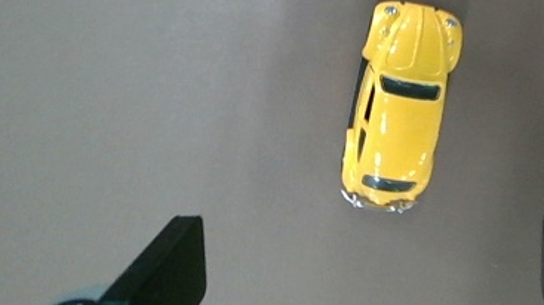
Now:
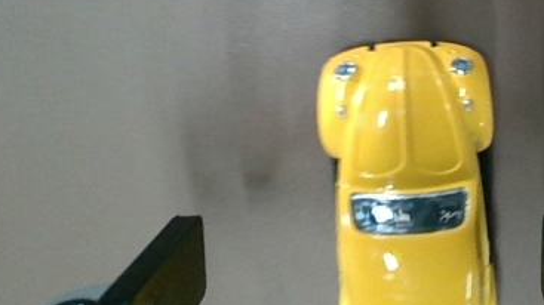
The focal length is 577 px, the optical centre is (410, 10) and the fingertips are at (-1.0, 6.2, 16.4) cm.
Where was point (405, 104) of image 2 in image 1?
[419, 36]
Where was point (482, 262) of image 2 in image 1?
[436, 128]
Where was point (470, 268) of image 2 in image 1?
[432, 131]
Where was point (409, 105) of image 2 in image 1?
[421, 37]
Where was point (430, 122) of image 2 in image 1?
[430, 48]
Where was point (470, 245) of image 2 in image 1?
[436, 114]
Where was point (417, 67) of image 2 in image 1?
[428, 18]
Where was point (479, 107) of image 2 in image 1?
[454, 47]
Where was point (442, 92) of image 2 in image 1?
[439, 35]
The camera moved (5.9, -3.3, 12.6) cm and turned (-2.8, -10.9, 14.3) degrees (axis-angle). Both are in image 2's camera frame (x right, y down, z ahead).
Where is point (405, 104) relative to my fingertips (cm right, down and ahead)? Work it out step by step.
Match in image 1: (419, 36)
Lens distortion: small
With the camera's turn undone = (419, 36) rotated by (2.8, 10.9, -14.3) degrees = (532, -9)
Parallax in x = 532 - 405 = 127 px
Pixels from centre = 532 - 410 = 122 px
Depth = (focal length · move right - pixels from centre · move ahead) / parallax = (577 · 5.9 - 122 · 12.6) / 127 = (3404.3 - 1537.2) / 127 = 1867.1 / 127 = 14.7 cm
Right of the camera = (x - centre x) · depth / focal length = (405 - 410) · 14.7 / 577 = -0.1 cm
Down from the camera = (y - centre y) · depth / focal length = (104 - 10) · 14.7 / 577 = 2.4 cm
From the fingertips = (right, down, depth) - fingertips = (-0.1, 2.4, 14.7) - (-1.0, 6.2, 16.4) = (0.9, -3.8, -1.7) cm
Would the fingertips close on that exact spot? no
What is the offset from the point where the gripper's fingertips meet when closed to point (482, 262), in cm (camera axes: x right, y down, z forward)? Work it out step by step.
Match in image 1: (436, 128)
Lens distortion: small
With the camera's turn undone = (436, 128) rotated by (2.8, 10.9, -14.3) degrees = (572, 78)
Parallax in y = 78 - 262 = -184 px
Pixels from centre = 78 - 10 = 68 px
Depth = (focal length · move down - pixels from centre · move ahead) / parallax = (577 · (-3.3) - 68 · 12.6) / (-184) = (-1904.1 - 856.8) / (-184) = -2760.9 / (-184) = 15.0 cm
Right of the camera = (x - centre x) · depth / focal length = (482 - 410) · 15.0 / 577 = 1.9 cm
Down from the camera = (y - centre y) · depth / focal length = (262 - 10) · 15.0 / 577 = 6.6 cm
From the fingertips = (right, down, depth) - fingertips = (1.9, 6.6, 15.0) - (-1.0, 6.2, 16.4) = (2.9, 0.4, -1.4) cm
Would the fingertips close on that exact spot? maybe
